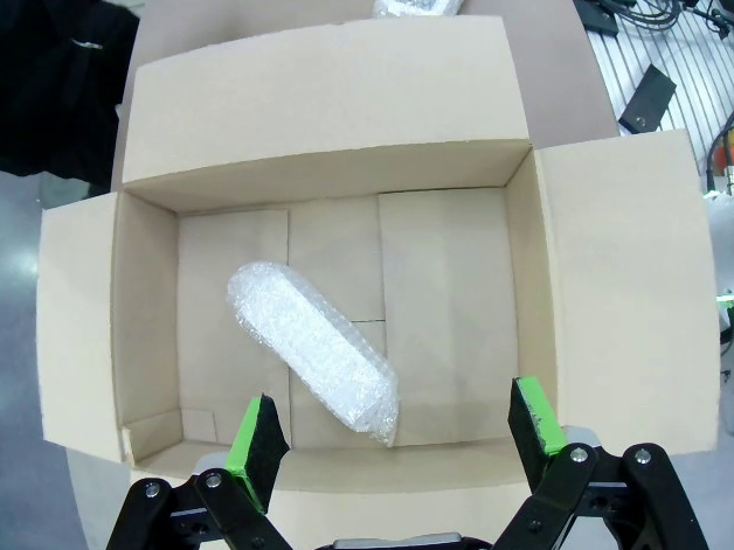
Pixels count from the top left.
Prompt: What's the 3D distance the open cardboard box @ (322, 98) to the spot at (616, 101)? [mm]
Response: About 506 mm, straight-line.

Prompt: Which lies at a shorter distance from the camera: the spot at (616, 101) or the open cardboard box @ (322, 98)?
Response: The open cardboard box @ (322, 98) is closer.

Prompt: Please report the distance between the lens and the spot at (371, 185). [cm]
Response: Approximately 38.4 cm.

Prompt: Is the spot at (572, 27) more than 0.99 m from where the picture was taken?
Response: no

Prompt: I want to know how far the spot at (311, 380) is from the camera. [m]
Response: 0.314 m or so.

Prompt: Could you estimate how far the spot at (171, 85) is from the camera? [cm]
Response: The camera is 32.6 cm from the spot at (171, 85).

